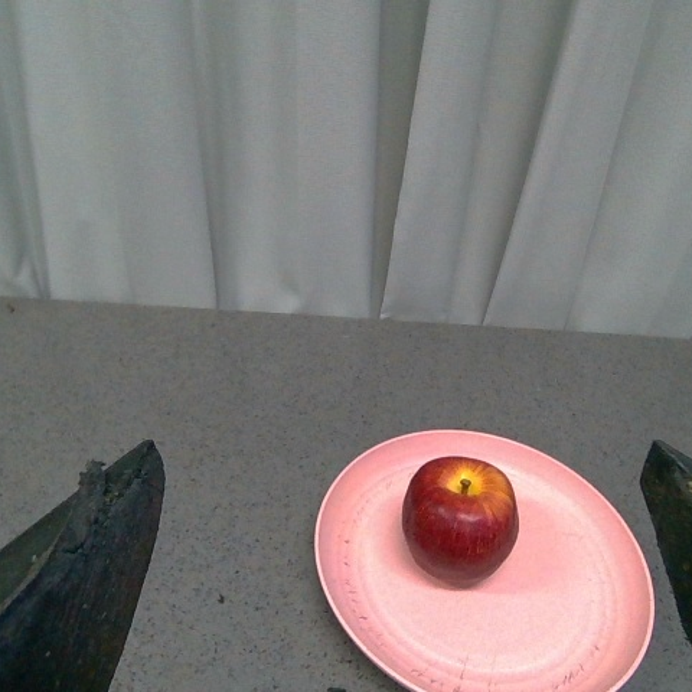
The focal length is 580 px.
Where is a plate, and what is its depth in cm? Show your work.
Pixel: (561, 620)
Opposite edges: (316, 560), (643, 560)
Size in the image = 643 − 316 = 327 px
True size ≈ 22.4 cm
Distance = focal length × true size ÷ size in the image = 580 × 22.4 ÷ 327 = 39.7 cm
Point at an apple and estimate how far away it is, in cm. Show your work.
Pixel: (457, 505)
Opposite edges: (460, 457), (460, 586)
Size in the image = 586 − 457 = 129 px
True size ≈ 8.3 cm
Distance = focal length × true size ÷ size in the image = 580 × 8.3 ÷ 129 = 37.3 cm
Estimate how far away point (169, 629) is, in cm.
36.2
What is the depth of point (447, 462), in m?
0.397
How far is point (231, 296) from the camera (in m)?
0.707
